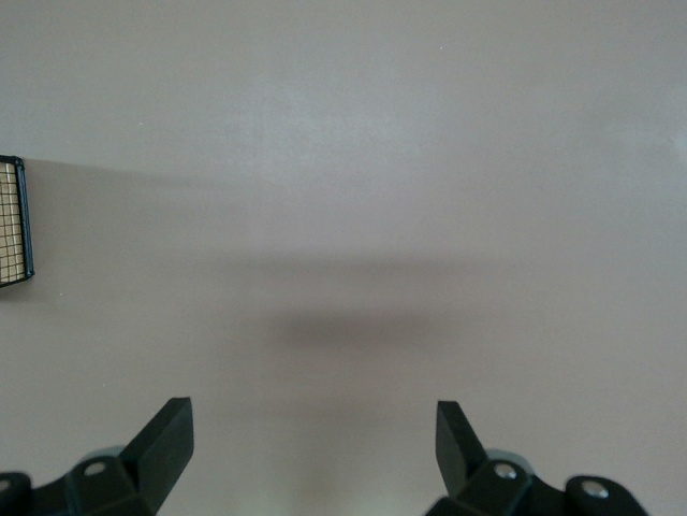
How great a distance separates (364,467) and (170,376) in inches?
12.25

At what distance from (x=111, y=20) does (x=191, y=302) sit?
36.4cm

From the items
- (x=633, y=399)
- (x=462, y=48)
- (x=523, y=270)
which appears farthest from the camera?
(x=633, y=399)

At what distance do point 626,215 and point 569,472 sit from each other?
391 millimetres

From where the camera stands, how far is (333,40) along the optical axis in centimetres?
51.5

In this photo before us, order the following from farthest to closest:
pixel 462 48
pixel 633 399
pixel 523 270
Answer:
pixel 633 399 > pixel 523 270 > pixel 462 48

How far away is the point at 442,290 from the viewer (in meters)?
0.572

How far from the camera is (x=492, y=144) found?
0.542 metres

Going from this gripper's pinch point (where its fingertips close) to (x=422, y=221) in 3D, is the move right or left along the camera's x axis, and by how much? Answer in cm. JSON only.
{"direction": "right", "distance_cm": 11.2}

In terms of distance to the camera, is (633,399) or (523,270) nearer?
(523,270)

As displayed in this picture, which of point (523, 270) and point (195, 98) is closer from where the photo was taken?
point (195, 98)

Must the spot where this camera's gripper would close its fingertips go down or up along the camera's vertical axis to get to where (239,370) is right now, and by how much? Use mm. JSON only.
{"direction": "down", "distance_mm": 95}

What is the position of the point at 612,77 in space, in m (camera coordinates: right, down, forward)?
(0.344, -0.235, 0.532)

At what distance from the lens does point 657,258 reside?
1.882 ft

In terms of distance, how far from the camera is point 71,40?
506 mm

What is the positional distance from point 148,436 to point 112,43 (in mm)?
553

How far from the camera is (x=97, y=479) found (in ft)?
0.334

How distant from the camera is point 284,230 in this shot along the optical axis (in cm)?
55.2

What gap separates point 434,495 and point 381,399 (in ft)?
0.586

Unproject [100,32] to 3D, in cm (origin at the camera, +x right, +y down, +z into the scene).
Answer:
(-30.2, -27.9, 50.6)

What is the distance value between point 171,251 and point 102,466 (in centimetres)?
47.1

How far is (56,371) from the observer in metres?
0.575

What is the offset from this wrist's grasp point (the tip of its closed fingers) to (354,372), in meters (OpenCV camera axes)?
(0.023, 0.100, 0.424)

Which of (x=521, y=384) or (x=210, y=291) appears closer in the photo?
(x=210, y=291)

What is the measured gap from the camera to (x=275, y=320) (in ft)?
1.877

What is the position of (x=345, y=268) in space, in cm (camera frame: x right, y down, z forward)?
(-0.2, 1.2, 56.3)

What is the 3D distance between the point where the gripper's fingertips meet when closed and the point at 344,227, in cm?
40.3
